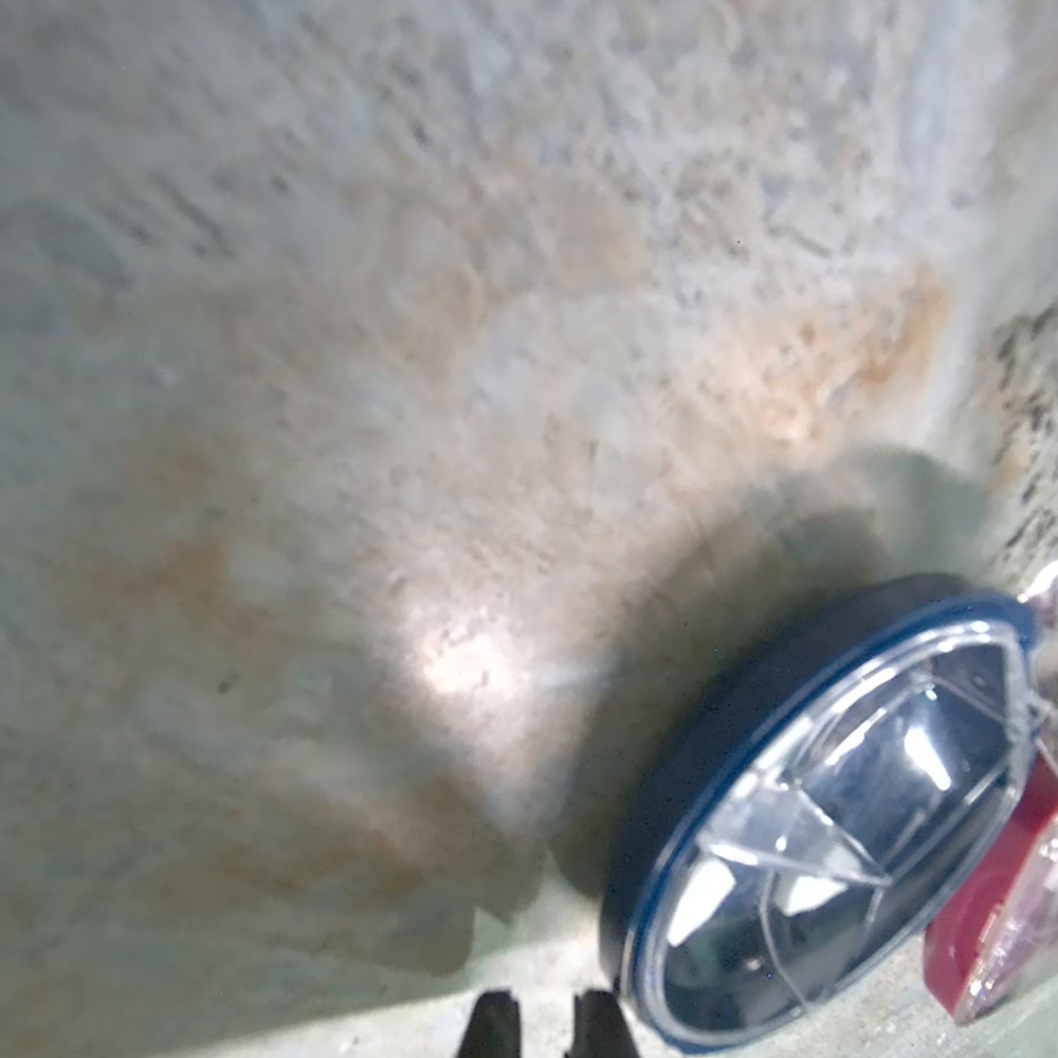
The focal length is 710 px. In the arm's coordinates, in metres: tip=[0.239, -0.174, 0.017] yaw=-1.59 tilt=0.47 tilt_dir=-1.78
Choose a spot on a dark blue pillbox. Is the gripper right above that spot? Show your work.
Dark blue pillbox: pixel (686, 755)
Where the gripper would land: (516, 954)
Error right in the picture ≈ 0.022 m
Error up in the picture ≈ 0.031 m
Picture right, in the arm's axes = (cos(yaw), sin(yaw)) = (cos(-1.59), sin(-1.59)) = (-0.019, -1.000)
Picture up, in the arm's axes = (-sin(yaw), cos(yaw)) = (1.000, -0.019)
Move = error right × picture right + error up × picture up = 0.022 × (-0.019, -1.000) + 0.031 × (1.000, -0.019) = (0.031, -0.023) m
Goal = tip + move = (0.239, -0.174) + (0.031, -0.023) = (0.270, -0.197) m
Distance to move = √(0.031² + (-0.023)²) = 0.039 m
Lined up (within 0.02 m)? 0.039 ≥ 0.02, so no
